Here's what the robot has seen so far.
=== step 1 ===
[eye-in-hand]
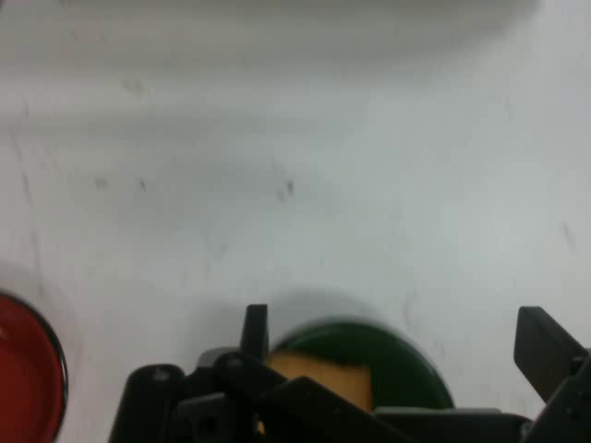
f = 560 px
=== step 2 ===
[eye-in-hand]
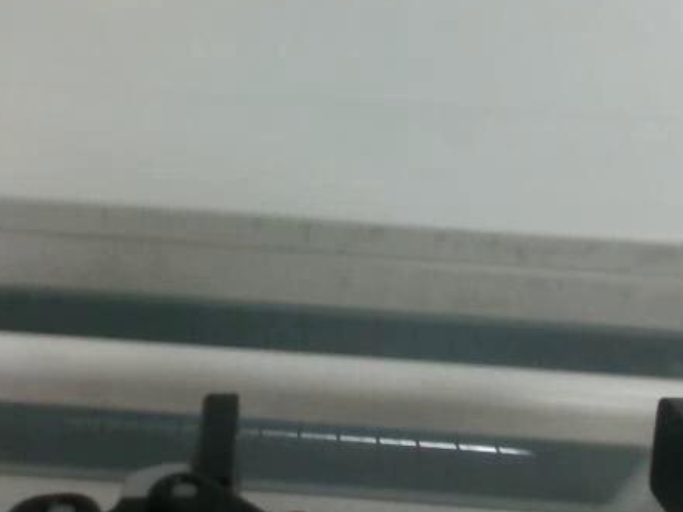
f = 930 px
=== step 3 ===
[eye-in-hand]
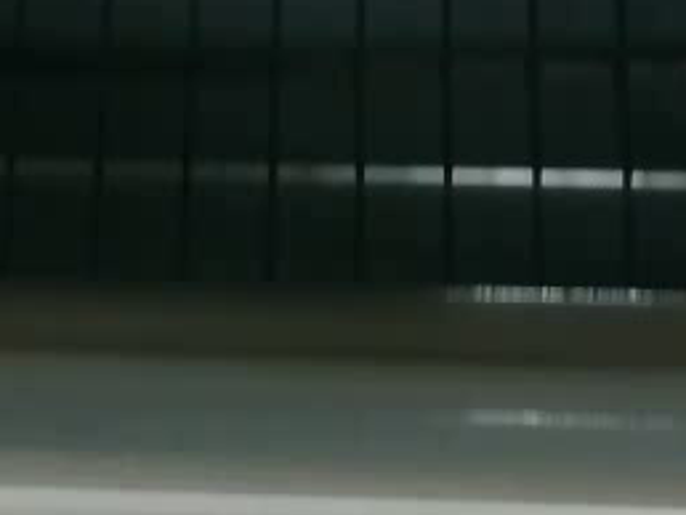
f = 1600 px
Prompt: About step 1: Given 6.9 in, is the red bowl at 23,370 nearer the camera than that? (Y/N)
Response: N

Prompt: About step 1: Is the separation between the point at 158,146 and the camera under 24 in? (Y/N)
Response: Y

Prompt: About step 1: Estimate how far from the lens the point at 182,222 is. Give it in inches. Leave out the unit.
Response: 18.6

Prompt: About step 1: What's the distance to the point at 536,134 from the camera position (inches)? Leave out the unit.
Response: 19.5

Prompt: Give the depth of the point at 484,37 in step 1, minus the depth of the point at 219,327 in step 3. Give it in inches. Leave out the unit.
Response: 3.9

